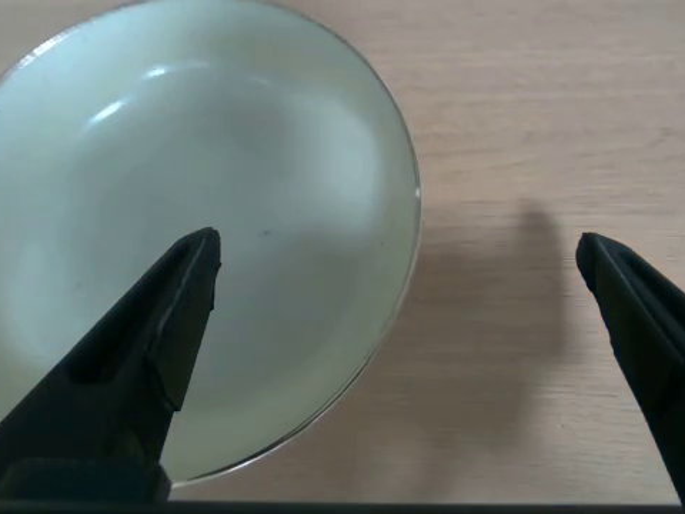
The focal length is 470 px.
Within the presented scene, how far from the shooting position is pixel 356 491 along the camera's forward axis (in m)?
0.118

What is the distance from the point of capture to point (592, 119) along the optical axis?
0.140 m

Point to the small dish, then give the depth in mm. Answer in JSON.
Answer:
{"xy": [253, 186], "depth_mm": 147}

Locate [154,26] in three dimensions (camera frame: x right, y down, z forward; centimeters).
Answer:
(-5.9, -7.3, 15.0)

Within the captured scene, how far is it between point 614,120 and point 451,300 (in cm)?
7.8

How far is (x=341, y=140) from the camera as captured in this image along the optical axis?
0.144 m

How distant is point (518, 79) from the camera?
5.82 inches

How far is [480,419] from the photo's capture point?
0.388 ft

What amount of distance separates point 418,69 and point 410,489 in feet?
0.417

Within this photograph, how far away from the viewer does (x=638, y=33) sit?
0.148m

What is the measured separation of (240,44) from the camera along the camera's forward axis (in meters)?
0.148

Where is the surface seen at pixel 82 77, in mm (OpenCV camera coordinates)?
(-84, -58, 154)

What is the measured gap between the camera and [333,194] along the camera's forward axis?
14.1cm

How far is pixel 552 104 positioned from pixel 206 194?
0.114m

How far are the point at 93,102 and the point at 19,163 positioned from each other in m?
0.031
